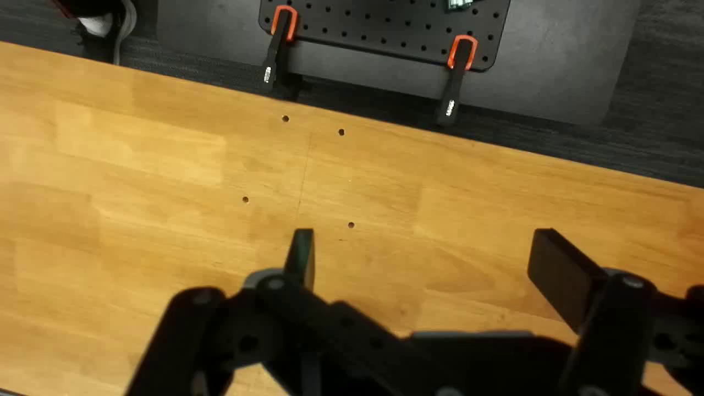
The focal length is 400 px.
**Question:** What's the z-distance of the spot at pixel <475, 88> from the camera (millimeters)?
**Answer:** 525 mm.

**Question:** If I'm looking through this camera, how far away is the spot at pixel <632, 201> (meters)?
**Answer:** Looks like 0.514 m.

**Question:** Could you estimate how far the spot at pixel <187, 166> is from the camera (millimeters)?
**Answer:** Approximately 589 mm.

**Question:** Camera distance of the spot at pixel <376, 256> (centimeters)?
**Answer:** Maybe 57.4 cm.

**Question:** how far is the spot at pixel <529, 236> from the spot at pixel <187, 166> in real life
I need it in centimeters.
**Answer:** Just about 49.0 cm.

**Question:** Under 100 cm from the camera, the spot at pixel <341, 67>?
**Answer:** Yep

